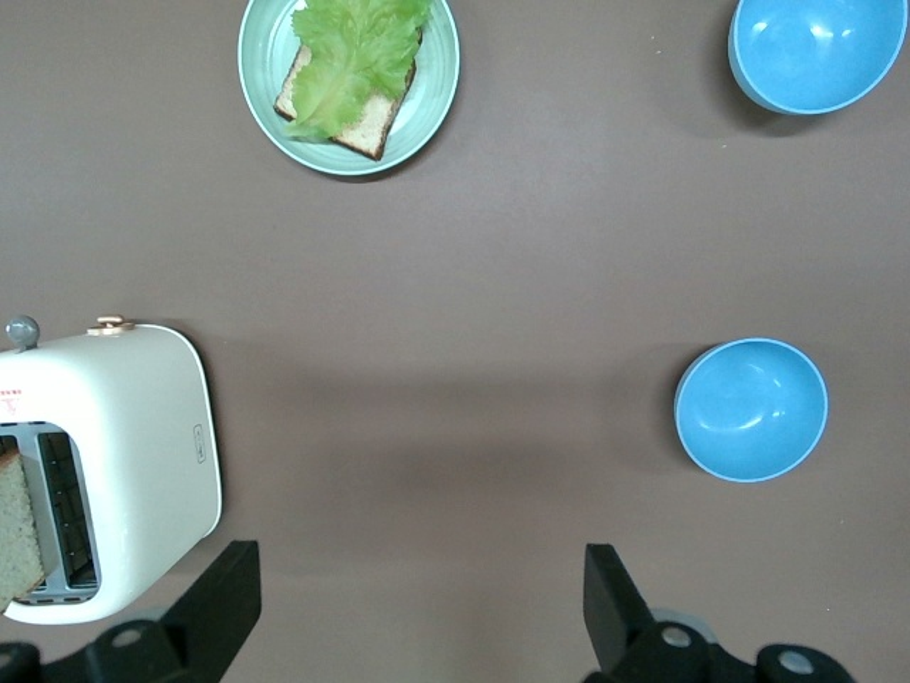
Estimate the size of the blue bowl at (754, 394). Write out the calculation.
Actual size ≈ 13.3 cm
Edge pixels: (751, 339), (751, 481)
Apparent size = 481 - 339 = 142 px
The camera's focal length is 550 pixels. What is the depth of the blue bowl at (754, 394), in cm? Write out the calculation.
Distance = focal length * actual size / apparent size = 550 * 13.3 / 142 = 51.5 cm
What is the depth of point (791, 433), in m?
0.516
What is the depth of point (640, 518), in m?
0.571
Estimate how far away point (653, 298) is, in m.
0.531
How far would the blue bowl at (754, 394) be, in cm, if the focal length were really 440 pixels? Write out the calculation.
Distance = focal length * actual size / apparent size = 440 * 13.3 / 142 = 41.2 cm
